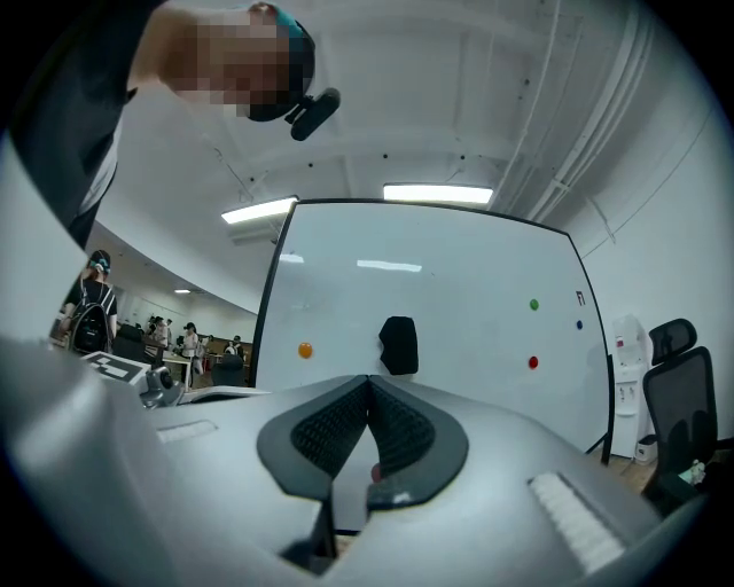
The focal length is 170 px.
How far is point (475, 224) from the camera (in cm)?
49.5
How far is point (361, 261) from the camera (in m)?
0.431
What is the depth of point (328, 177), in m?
2.397
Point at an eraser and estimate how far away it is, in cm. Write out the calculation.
Position in the image: (397, 345)
Edges: (383, 346), (416, 344)
Size in pixels = √((416 − 383)² + (346 − 344)²) = 33 px
Physical size ≈ 6.4 cm
Distance = focal length × physical size ÷ size in pixels = 170 × 6.4 ÷ 33 = 33.0 cm
